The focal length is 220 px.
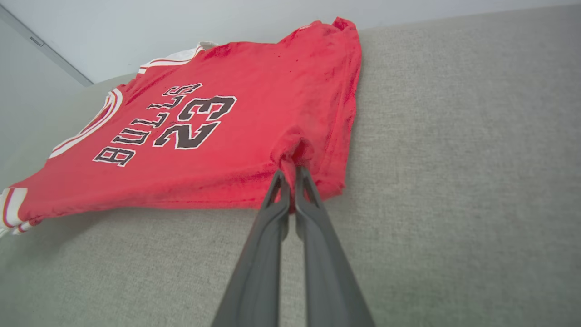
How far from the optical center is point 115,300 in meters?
0.18

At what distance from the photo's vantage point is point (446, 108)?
0.604 feet

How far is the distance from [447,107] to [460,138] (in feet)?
0.11

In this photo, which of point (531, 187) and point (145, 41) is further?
point (145, 41)

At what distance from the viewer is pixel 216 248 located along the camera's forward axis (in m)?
0.17

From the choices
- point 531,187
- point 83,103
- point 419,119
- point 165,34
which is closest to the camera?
point 531,187

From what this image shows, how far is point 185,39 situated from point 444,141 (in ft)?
2.15

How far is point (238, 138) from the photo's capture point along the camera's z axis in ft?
0.69

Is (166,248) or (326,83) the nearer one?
(166,248)

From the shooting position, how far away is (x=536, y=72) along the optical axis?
0.18m

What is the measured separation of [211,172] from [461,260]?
0.18 metres

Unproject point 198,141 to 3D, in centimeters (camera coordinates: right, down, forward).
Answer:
(-9.3, -2.1, 22.7)

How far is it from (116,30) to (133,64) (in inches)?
4.76

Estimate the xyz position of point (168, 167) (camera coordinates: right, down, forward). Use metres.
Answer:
(-0.114, 0.006, 0.209)

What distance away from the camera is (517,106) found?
0.17 metres

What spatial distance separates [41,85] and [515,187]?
1.20 meters

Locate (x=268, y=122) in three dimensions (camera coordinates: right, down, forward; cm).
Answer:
(-2.0, -3.6, 21.0)

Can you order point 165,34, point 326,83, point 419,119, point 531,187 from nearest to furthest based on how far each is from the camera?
point 531,187 < point 419,119 < point 326,83 < point 165,34

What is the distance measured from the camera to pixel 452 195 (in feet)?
0.47

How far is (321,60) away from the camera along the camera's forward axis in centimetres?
25.4

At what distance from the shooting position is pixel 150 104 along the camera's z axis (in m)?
0.33

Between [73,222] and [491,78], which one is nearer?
[491,78]

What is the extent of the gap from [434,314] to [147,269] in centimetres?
20.7
